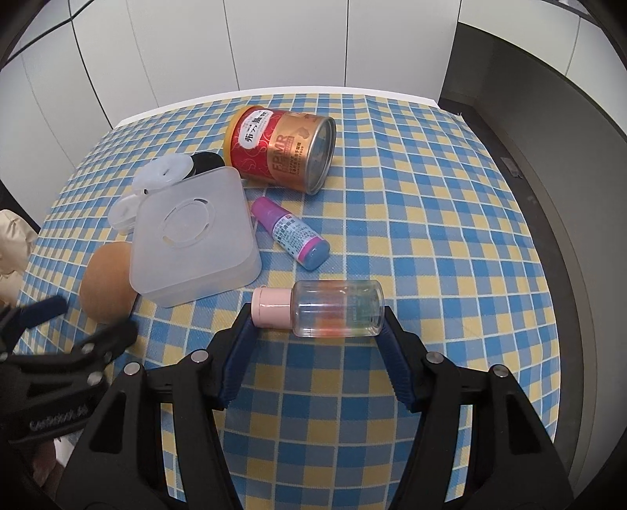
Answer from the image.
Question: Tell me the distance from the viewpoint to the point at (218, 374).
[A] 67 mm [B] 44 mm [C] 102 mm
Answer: A

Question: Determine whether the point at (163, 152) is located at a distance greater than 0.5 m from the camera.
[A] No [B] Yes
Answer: A

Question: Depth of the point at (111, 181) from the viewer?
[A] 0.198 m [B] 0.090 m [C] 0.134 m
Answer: A

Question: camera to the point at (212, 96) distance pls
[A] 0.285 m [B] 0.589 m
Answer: A

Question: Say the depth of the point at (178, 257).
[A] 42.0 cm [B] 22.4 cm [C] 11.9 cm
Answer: C

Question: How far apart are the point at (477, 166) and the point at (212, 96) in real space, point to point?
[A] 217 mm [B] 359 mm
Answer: B

